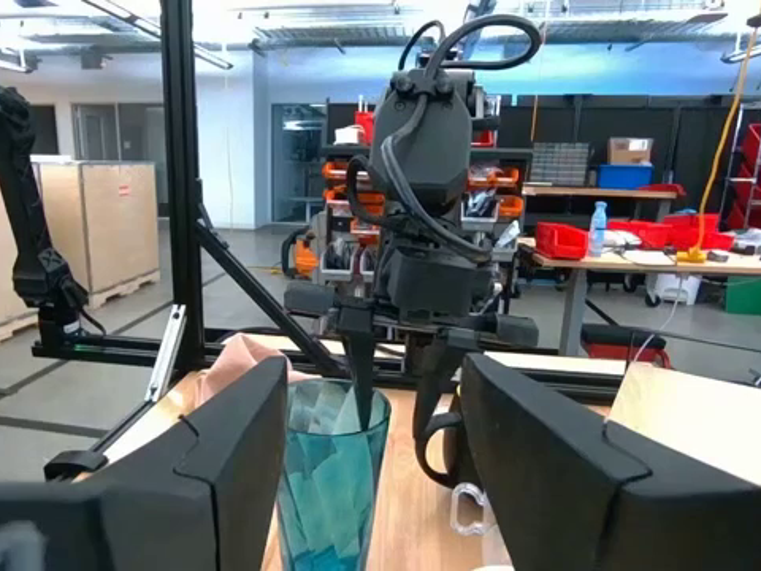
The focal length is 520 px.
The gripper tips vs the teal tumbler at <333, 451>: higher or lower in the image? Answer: The gripper tips are higher in the image.
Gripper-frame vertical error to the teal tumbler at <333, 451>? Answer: Move the gripper 15.6 cm down.
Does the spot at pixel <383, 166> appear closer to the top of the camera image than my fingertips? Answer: Yes.
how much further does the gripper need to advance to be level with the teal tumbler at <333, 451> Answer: Something like 17.4 cm.
